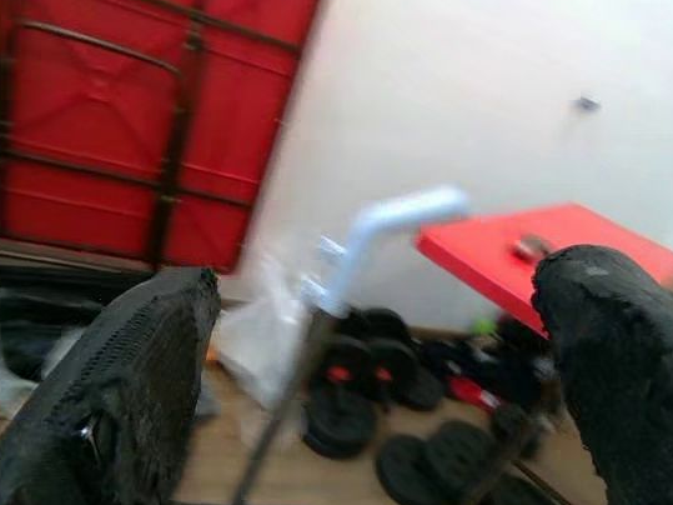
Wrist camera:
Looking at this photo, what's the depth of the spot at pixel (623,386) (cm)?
About 7.7 centimetres.
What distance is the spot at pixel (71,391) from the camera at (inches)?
About 2.4 inches.
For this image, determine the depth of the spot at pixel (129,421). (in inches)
About 2.6 inches.
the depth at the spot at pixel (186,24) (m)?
About 1.058 metres.
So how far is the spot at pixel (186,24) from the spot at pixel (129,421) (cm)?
About 115.4 centimetres.
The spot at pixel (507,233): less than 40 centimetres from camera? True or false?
False.
